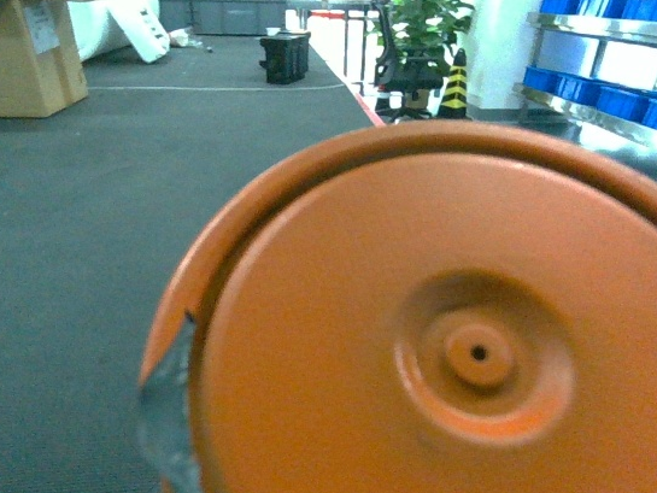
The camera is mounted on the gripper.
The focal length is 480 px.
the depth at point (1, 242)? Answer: around 23.7 in
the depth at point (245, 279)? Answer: around 3.6 in
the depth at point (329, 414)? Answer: around 3.2 in
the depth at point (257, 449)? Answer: around 3.1 in
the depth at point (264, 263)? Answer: around 3.7 in
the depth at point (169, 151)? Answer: around 37.5 in
